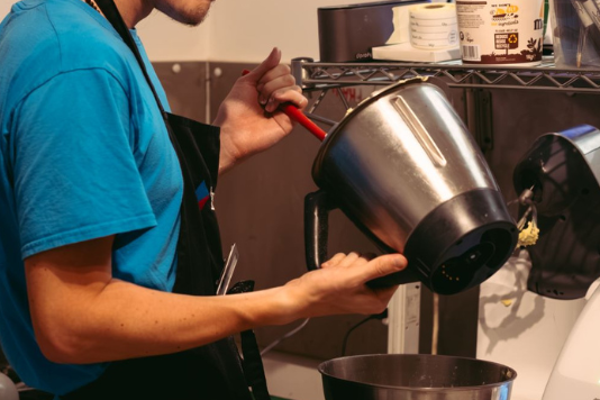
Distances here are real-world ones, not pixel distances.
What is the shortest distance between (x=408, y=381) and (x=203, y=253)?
1.70 feet

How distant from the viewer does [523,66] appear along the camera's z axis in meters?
1.72

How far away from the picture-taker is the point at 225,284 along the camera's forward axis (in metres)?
1.36

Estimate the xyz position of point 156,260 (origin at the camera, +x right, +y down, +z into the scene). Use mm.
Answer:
(-145, 61, 1228)

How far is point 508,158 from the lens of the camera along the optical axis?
2205 mm

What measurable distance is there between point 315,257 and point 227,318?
129 millimetres

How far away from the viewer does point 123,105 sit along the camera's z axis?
1.16 m

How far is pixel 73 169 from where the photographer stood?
3.67 feet

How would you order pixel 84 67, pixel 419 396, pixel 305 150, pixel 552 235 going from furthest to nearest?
pixel 305 150, pixel 552 235, pixel 419 396, pixel 84 67

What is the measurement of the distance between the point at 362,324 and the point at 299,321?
0.80 ft

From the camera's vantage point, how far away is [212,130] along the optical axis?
1.49 m

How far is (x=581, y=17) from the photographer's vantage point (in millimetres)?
1679

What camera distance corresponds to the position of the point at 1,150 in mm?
1184

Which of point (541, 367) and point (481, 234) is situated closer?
point (481, 234)

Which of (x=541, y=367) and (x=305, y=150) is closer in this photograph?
(x=541, y=367)

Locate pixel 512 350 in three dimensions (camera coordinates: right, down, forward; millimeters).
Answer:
(334, 235, 1935)

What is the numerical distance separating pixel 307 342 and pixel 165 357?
1.27 metres

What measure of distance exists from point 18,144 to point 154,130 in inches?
5.6

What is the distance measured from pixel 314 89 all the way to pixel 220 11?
2.17ft

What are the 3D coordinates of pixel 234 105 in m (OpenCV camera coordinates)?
(-0.09, -0.13, 1.61)

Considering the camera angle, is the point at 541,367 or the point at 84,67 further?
the point at 541,367

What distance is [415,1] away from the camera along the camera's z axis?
202 centimetres

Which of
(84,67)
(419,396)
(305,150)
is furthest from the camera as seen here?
(305,150)
